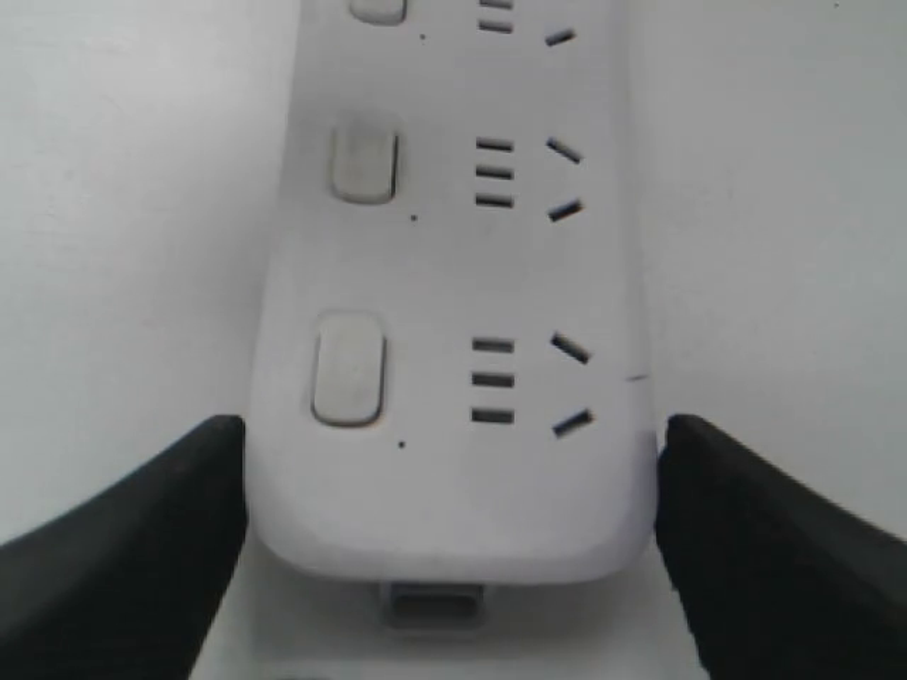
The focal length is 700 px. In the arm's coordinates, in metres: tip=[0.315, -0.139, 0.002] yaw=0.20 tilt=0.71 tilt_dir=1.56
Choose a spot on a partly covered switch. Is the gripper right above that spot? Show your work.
Partly covered switch: pixel (363, 162)
Where the gripper would land: (460, 494)
Gap right in the picture ≈ -0.020 m
Gap up in the picture ≈ 0.058 m
Picture right, in the arm's axes = (cos(yaw), sin(yaw)) = (cos(0.20), sin(0.20)) = (0.980, 0.199)
Picture up, in the arm's axes = (-sin(yaw), cos(yaw)) = (-0.199, 0.980)
Move = gap right × picture right + gap up × picture up = -0.020 × (0.980, 0.199) + 0.058 × (-0.199, 0.980) = (-0.031, 0.053) m
Goal = tip + move = (0.315, -0.139) + (-0.031, 0.053) = (0.284, -0.086) m
Distance to move = √((-0.031)² + 0.053²) = 0.061 m
Lined up (within 0.02 m)? 0.061 ≥ 0.02, so no
